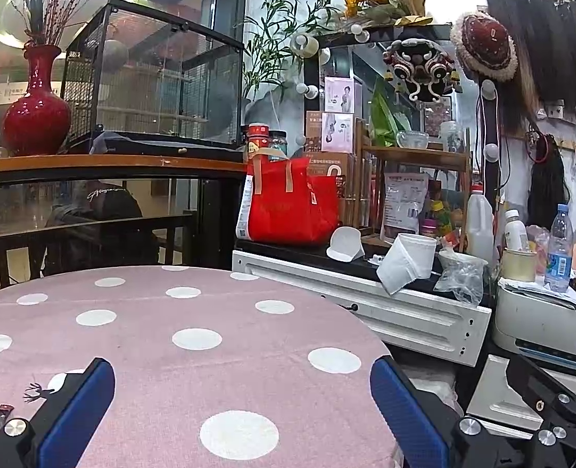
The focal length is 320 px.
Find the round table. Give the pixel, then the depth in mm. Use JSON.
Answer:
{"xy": [150, 350], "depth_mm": 372}

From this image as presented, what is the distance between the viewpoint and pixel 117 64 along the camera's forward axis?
2.964ft

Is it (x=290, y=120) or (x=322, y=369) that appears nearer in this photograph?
(x=322, y=369)

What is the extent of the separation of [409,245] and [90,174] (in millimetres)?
787

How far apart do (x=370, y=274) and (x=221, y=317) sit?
43.2cm

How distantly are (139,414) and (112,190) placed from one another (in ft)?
5.81

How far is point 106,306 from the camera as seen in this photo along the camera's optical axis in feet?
1.63

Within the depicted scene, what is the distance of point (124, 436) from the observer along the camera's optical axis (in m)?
0.21

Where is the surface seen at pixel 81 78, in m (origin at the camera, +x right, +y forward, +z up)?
(-0.620, 0.764, 0.519)

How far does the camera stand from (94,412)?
77 millimetres

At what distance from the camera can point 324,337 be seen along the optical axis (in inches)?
18.40

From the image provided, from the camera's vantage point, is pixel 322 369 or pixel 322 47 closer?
pixel 322 369

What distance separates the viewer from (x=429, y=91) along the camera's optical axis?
944mm

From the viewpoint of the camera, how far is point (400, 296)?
73.4 centimetres

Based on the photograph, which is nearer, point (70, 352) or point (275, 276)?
point (70, 352)

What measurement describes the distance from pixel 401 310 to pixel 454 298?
13.8cm

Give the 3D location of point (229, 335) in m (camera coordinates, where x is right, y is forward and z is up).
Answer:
(-0.085, 0.449, -0.149)

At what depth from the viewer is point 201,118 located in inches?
50.71
